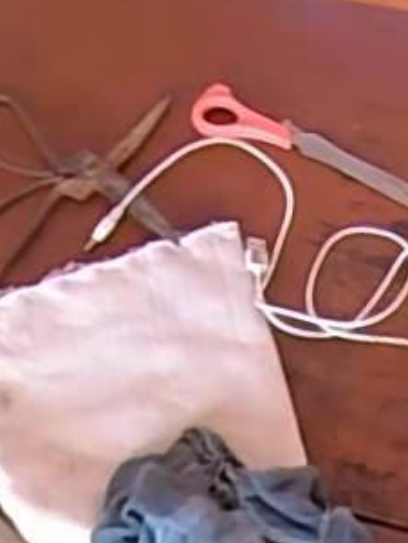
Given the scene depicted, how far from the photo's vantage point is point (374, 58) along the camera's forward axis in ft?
2.630

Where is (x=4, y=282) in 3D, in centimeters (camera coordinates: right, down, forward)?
(-12.6, 0.6, 67.5)

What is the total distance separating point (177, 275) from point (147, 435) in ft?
0.366

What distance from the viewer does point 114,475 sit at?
0.588 m

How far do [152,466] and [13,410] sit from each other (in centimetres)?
9.9

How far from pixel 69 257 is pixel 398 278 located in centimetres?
21.5

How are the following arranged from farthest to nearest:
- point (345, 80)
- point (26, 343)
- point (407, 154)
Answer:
point (345, 80) → point (407, 154) → point (26, 343)

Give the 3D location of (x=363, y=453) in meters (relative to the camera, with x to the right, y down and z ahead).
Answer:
(0.092, 0.104, 0.599)

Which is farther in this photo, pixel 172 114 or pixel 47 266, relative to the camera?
pixel 172 114

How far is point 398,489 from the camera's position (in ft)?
1.925

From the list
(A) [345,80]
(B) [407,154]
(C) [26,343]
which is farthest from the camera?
(A) [345,80]

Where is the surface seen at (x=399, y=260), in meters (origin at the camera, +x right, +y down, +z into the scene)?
(0.128, -0.007, 0.663)

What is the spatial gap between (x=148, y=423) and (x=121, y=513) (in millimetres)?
71

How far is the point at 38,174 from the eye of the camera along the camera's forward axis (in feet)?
2.374

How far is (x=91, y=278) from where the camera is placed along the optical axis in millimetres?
670

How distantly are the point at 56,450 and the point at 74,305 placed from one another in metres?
0.096

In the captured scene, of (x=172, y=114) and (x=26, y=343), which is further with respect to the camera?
(x=172, y=114)

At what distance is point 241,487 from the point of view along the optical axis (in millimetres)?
548

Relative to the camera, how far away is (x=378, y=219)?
2.273 ft

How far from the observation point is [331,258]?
678 mm

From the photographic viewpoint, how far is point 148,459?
0.592 metres

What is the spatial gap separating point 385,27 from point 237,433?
373mm
